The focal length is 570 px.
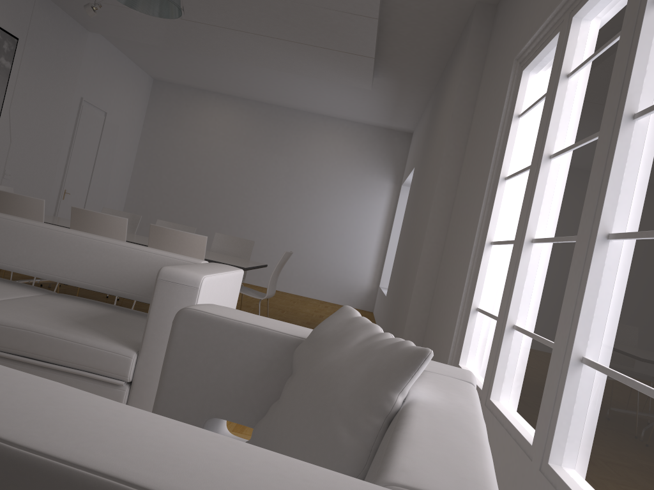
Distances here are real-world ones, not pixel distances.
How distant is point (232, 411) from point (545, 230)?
1699 mm

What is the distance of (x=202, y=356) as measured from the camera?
144 cm

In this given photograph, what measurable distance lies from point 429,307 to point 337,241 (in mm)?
5891

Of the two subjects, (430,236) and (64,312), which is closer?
(64,312)

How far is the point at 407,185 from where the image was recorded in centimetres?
1040

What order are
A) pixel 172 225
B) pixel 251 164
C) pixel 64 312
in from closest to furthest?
pixel 64 312, pixel 172 225, pixel 251 164

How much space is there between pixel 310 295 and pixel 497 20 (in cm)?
696

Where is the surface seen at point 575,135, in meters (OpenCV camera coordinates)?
(1.06, -0.42, 2.41)

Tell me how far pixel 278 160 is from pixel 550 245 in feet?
29.1

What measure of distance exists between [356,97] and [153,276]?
6.96 m

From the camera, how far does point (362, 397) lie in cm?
102

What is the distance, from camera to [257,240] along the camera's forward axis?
35.9 feet

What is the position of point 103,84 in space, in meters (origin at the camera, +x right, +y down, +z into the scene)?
(-3.65, -2.43, 9.25)

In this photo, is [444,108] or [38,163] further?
[38,163]

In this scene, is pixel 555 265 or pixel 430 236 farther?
pixel 430 236

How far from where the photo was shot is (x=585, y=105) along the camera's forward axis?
237cm

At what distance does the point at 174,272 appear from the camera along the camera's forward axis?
2175 mm

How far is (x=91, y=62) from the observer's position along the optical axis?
8733 mm

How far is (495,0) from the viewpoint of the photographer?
5.01 meters

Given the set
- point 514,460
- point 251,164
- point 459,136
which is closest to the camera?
point 514,460

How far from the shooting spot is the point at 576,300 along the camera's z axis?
1900 mm

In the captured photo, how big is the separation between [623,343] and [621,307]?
116mm

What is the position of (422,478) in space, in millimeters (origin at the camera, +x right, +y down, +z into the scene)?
(107, 276, 637)
